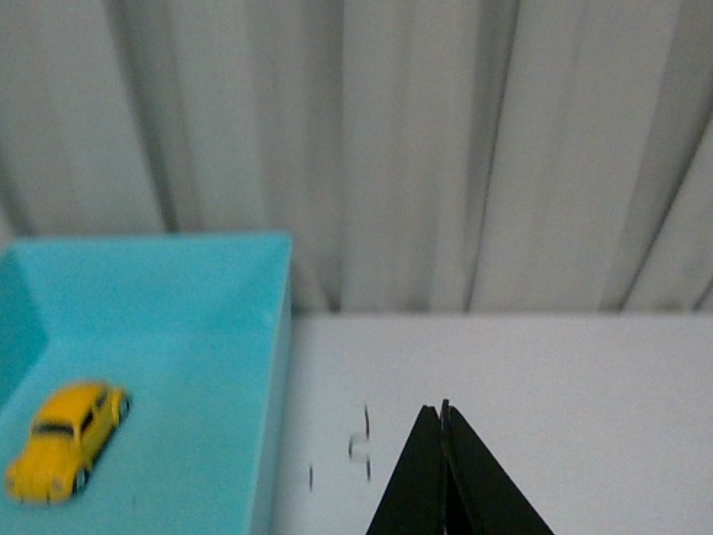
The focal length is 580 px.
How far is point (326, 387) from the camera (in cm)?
48.7
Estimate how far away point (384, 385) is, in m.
0.49
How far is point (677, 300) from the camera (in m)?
0.58
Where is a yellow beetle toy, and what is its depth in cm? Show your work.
Pixel: (68, 441)
Opposite edges: (31, 502), (99, 382)
Span in pixels = √((99 - 31)² + (502 - 382)²) = 138 px
Real span ≈ 9.1 cm
Depth = focal length · real span / span in pixels = 580 · 9.1 / 138 = 38.2 cm
